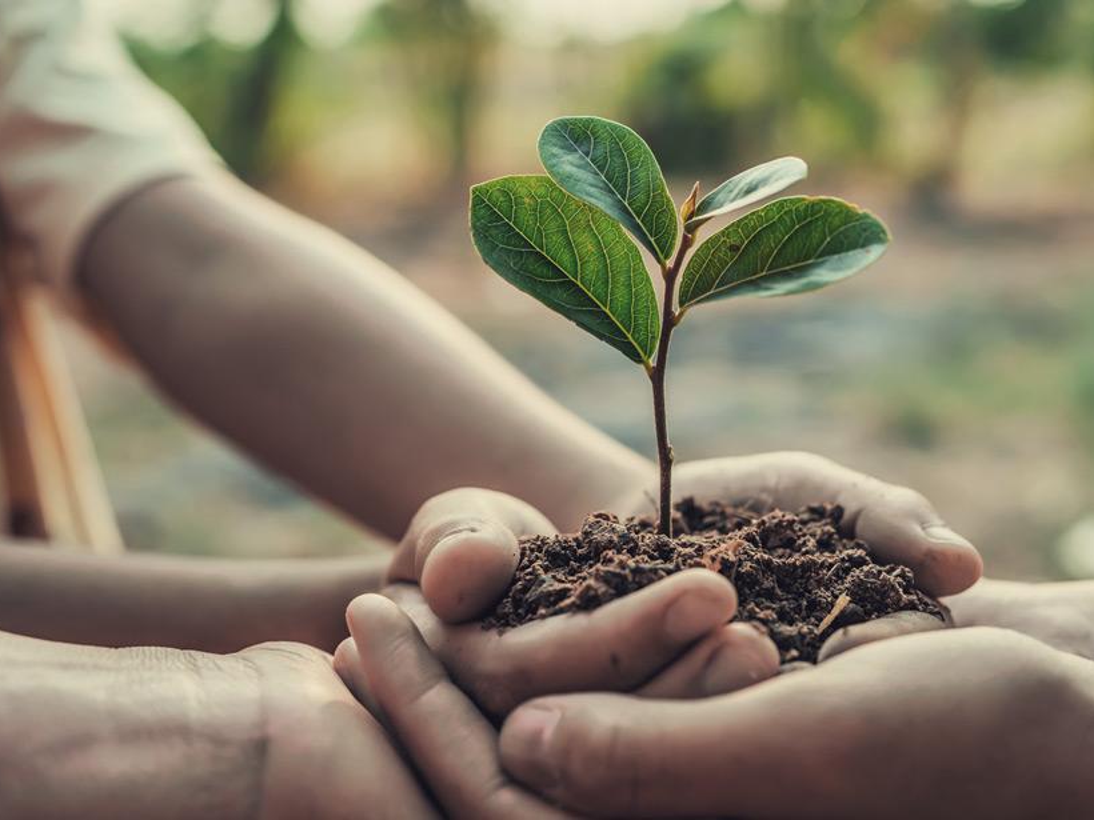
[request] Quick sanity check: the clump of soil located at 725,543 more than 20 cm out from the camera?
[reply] Yes
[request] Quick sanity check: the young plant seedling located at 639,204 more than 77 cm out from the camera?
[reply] No
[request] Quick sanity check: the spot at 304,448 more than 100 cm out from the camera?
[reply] No
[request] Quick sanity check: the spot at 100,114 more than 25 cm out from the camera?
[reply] Yes
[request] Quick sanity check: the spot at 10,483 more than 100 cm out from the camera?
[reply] No
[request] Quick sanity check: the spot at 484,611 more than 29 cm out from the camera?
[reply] Yes
